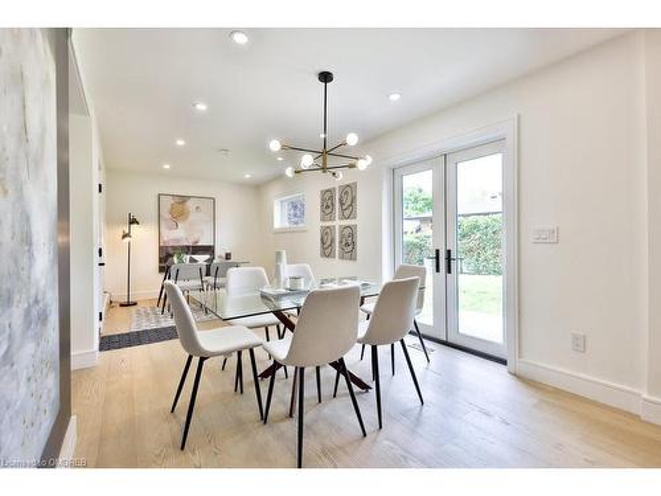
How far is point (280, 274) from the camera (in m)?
2.719
